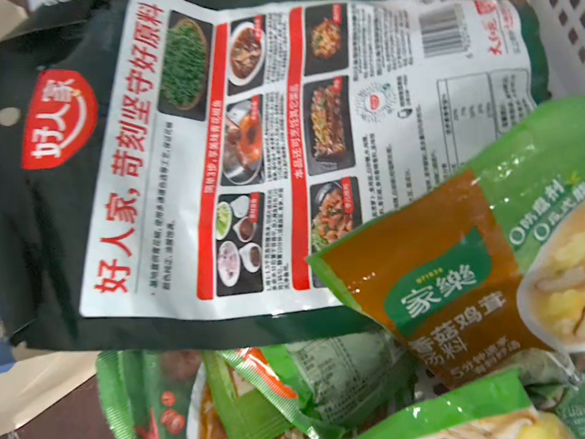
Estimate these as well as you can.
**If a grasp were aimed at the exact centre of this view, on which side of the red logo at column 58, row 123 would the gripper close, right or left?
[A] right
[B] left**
[A] right

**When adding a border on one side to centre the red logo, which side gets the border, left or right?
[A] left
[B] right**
[A] left

